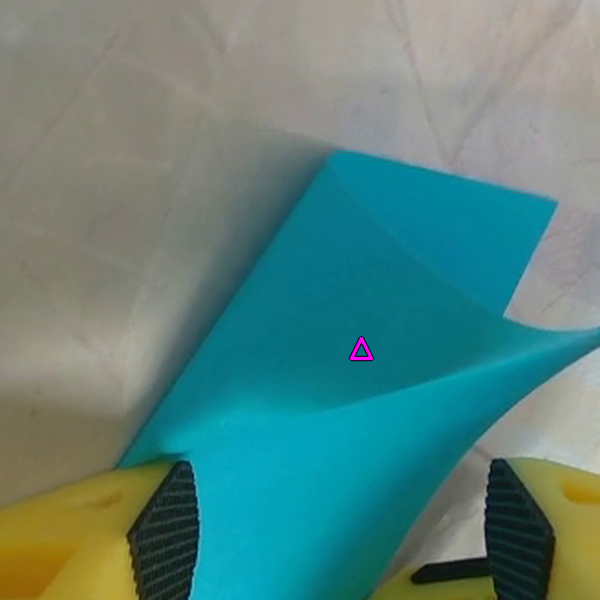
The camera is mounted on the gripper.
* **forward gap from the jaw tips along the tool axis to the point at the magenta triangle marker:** 2.2 cm
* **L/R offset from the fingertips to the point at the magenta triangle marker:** 0.4 cm right
